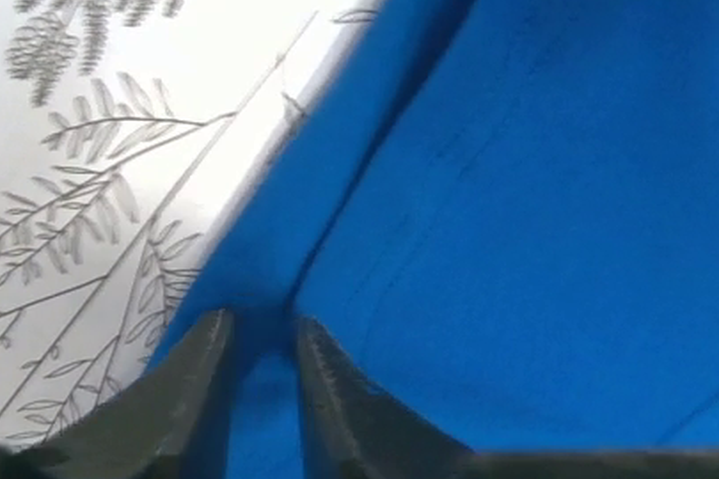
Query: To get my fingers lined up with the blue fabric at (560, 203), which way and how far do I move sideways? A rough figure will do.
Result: The lateral offset of the blue fabric from the gripper fingertips is 69 mm right.
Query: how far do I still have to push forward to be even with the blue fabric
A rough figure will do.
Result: Moving straight along its axis, the tool tip reaches the level of the blue fabric after 30 mm.
